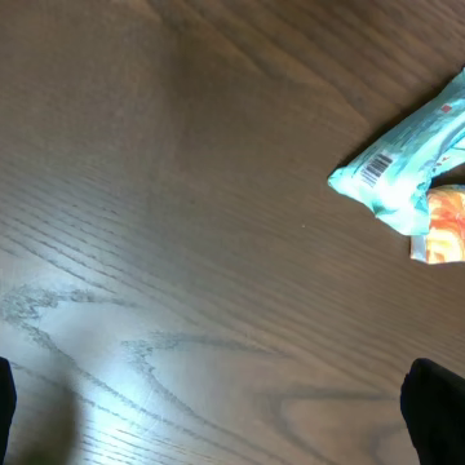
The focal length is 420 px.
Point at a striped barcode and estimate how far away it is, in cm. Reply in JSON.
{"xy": [380, 162], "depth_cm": 27.8}
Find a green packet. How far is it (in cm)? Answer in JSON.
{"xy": [460, 129], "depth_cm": 26.1}
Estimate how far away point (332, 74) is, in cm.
28.9
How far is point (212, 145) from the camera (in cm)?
28.8
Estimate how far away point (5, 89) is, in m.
0.27
